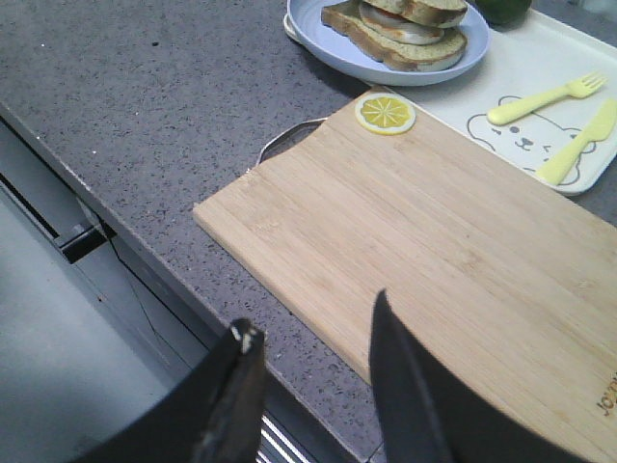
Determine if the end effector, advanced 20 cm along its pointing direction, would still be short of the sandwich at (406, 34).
Yes
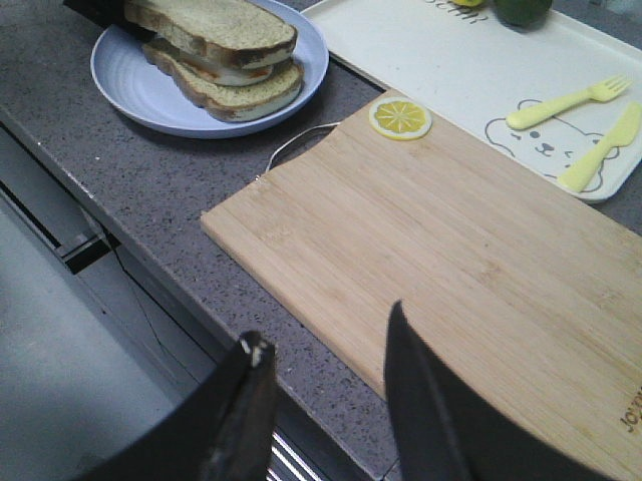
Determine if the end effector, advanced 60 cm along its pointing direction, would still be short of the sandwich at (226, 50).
No
